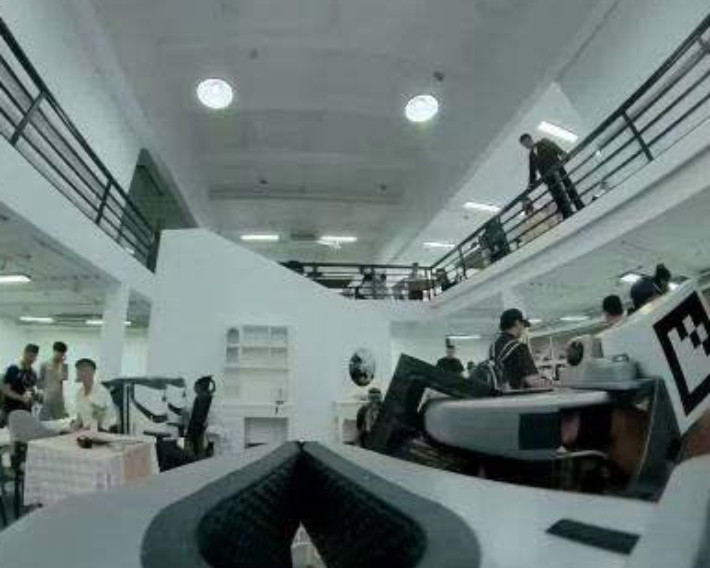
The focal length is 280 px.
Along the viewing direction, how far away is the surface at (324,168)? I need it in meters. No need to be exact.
The camera is 6.8 metres from the surface at (324,168).

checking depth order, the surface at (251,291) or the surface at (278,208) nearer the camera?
Going with the surface at (251,291).

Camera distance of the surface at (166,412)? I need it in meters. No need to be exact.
About 2.7 metres.

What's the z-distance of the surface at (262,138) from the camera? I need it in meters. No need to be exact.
Looks like 5.6 metres.

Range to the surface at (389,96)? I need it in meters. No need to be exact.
It's roughly 5.0 metres from the lens.

